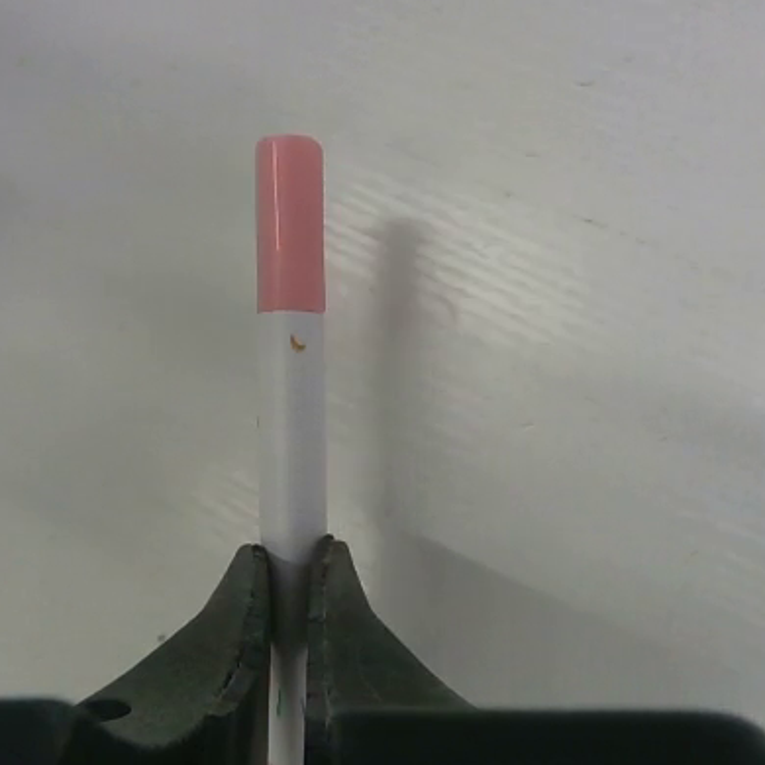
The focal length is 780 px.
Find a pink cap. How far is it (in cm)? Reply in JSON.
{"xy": [289, 159], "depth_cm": 13.5}
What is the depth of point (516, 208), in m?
0.16
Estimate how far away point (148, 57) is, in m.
0.19
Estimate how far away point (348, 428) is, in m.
0.18
